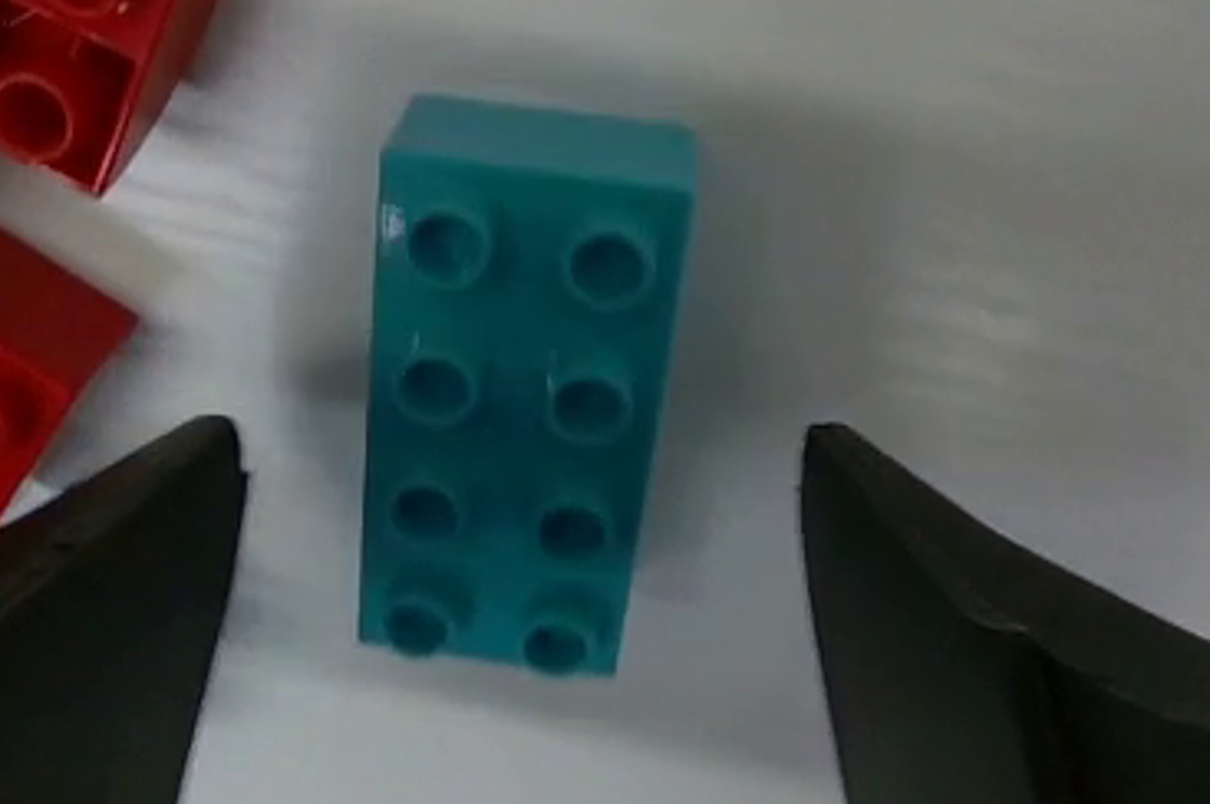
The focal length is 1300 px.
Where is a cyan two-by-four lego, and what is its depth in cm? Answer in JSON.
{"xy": [522, 383], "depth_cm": 13.3}
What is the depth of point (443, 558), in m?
0.14
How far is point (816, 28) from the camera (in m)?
0.14
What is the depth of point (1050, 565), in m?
0.10
